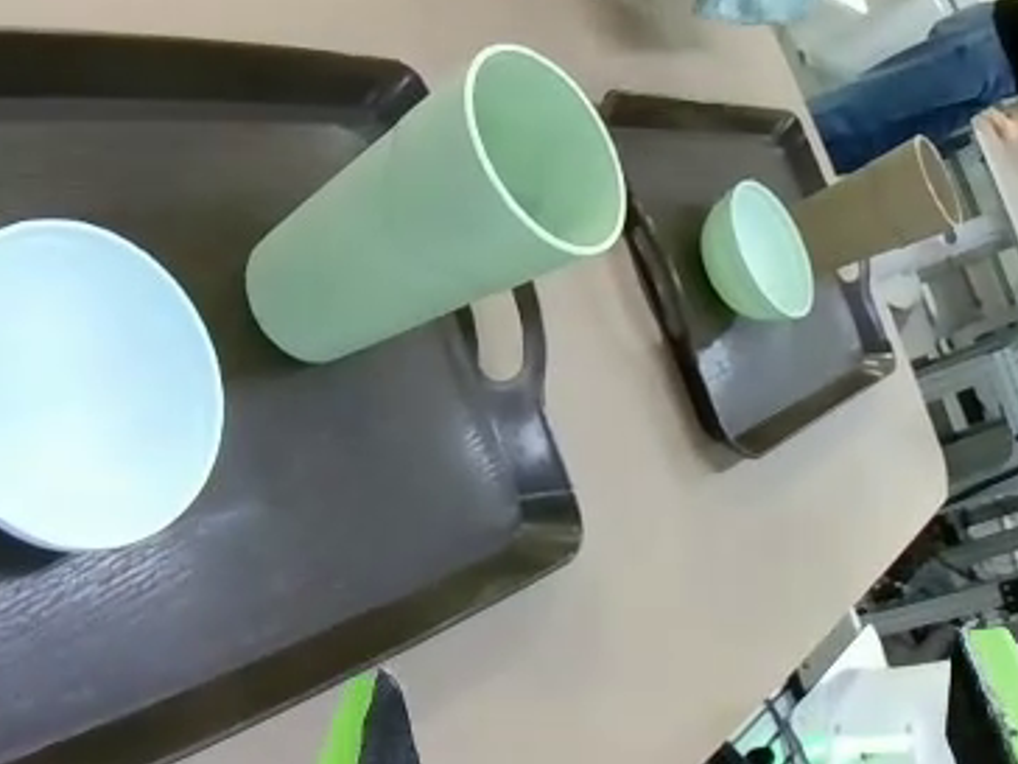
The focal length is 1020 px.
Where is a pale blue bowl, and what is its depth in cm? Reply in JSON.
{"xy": [68, 365], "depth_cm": 32.5}
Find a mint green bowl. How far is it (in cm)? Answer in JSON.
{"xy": [750, 244], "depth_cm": 78.6}
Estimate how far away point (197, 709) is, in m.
0.356
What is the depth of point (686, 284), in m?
0.759
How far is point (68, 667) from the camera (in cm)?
31.7
